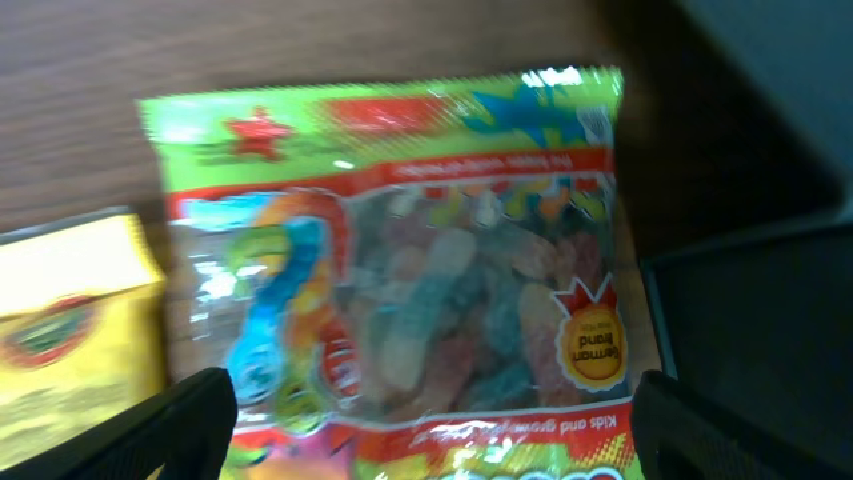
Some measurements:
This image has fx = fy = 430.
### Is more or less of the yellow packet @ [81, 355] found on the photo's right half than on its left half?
less

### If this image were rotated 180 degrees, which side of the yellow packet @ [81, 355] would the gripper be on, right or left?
left

